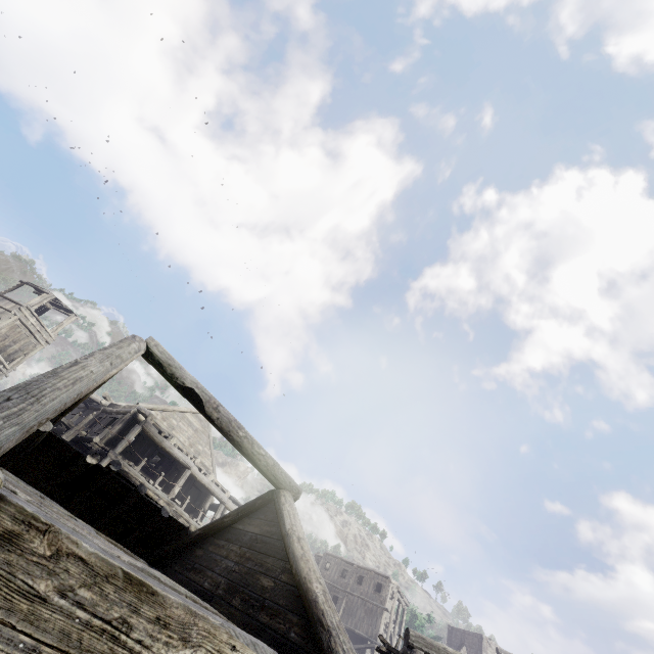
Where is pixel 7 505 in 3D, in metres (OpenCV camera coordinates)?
(-1.77, 0.99, 1.81)

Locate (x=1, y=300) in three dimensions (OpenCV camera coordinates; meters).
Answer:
(-21.69, -1.74, 21.80)

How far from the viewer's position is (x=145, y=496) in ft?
26.8

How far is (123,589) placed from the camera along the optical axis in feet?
6.59

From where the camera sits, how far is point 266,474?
301 inches

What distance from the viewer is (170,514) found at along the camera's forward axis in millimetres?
8398

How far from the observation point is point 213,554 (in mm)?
7402

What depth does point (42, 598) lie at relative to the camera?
178cm

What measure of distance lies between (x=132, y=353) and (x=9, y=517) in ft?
14.7

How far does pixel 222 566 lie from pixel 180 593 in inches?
132

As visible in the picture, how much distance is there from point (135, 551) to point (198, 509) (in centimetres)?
1433

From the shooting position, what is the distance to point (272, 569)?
5.91 metres

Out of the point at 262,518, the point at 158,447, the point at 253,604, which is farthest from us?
the point at 158,447

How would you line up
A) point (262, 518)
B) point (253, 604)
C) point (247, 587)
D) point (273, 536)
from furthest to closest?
point (262, 518) → point (273, 536) → point (247, 587) → point (253, 604)

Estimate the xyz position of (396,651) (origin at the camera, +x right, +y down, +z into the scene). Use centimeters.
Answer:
(207, 957, 965)

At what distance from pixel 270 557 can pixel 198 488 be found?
21119 mm

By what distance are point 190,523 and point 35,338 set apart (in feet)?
54.4

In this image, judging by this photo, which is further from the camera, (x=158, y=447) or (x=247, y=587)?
(x=158, y=447)

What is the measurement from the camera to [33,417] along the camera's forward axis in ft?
9.06

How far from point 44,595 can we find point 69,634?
26 cm

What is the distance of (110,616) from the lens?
1.93 metres

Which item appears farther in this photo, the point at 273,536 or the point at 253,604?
the point at 273,536

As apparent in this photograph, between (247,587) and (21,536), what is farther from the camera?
(247,587)
